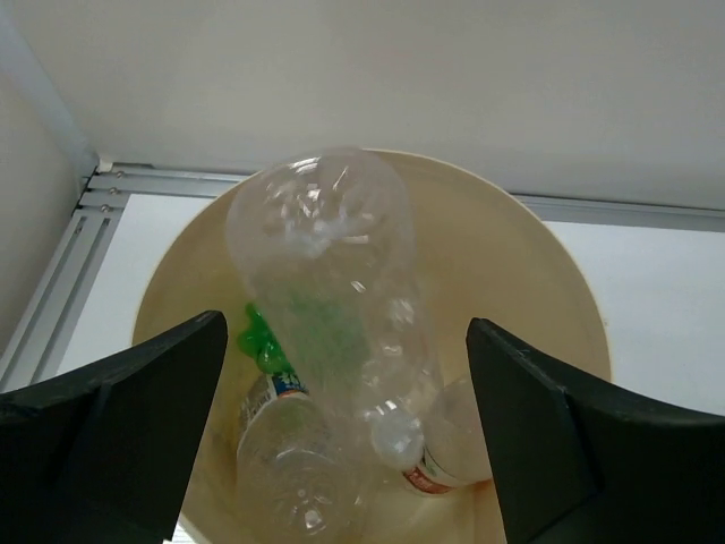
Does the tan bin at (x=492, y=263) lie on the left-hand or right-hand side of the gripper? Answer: right
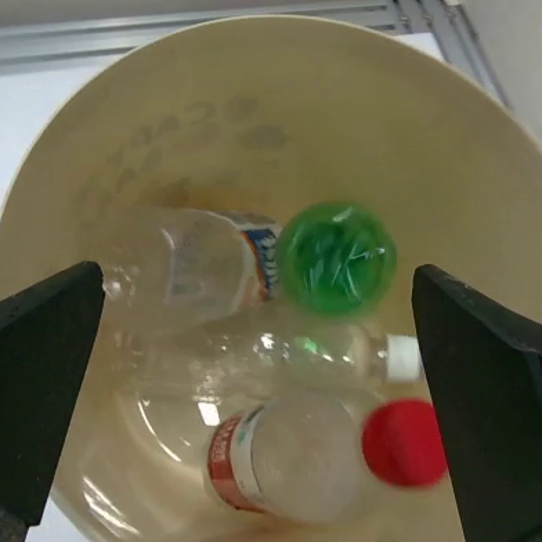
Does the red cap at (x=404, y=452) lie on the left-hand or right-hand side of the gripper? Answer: right
